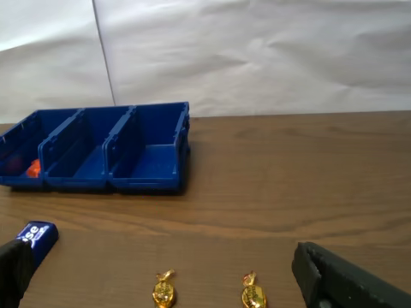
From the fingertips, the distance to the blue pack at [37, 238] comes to 11 in.
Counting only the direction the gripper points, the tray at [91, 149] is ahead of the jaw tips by 15 in.
